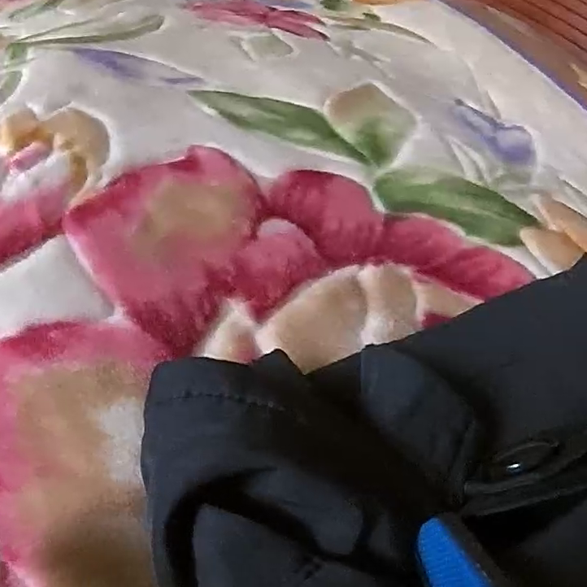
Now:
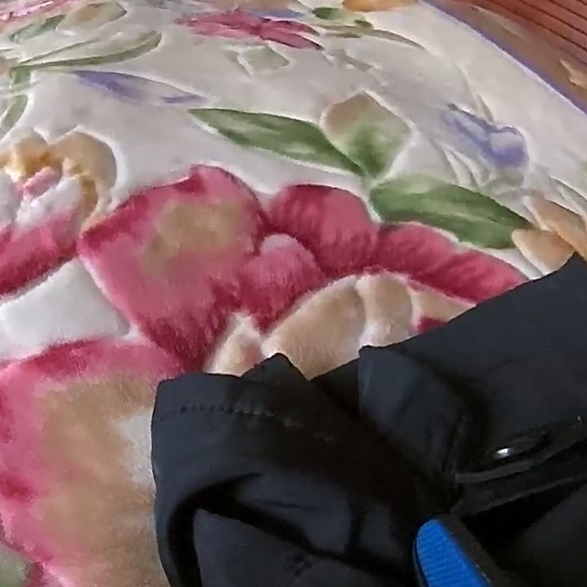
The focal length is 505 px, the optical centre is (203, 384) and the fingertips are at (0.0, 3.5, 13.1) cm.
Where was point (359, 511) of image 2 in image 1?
[370, 512]
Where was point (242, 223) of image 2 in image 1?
[240, 206]
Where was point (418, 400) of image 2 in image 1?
[422, 402]
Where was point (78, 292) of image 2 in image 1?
[61, 271]
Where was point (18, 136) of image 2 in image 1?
[9, 110]
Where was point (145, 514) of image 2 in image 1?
[124, 513]
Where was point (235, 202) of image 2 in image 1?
[233, 184]
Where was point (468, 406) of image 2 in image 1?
[476, 413]
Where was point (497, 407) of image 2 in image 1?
[501, 405]
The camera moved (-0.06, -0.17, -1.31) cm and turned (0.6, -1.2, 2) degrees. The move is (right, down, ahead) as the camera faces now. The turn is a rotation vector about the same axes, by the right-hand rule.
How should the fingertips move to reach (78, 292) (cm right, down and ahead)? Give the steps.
Same point in image 1: (61, 271)
Lens distortion: too large to triangulate
Estimated depth ≈ 18.3 cm
Right of the camera ≈ -4.7 cm
Down from the camera ≈ -3.4 cm
From the fingertips = (right, down, depth) - fingertips = (-4.7, -3.4, 18.3) - (0.0, 3.5, 13.1) = (-4.7, -6.9, 5.2) cm
Between the fingers? no
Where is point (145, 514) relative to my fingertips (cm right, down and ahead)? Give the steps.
Same point in image 1: (124, 513)
Lens distortion: small
Without the rotation = (124, 513) rotated by (-0.6, 1.2, -2) degrees = (139, 521)
Shift in y = 521 - 514 = 7 px, too small to triangulate
Estimated depth ≈ 13.7 cm
Right of the camera = (x - centre x) · depth / focal length = (145 - 203) · 13.7 / 505 = -1.6 cm
Down from the camera = (y - centre y) · depth / focal length = (514 - 384) · 13.7 / 505 = 3.5 cm
From the fingertips = (right, down, depth) - fingertips = (-1.6, 3.5, 13.7) - (0.0, 3.5, 13.1) = (-1.6, 0.0, 0.6) cm
Between the fingers? maybe
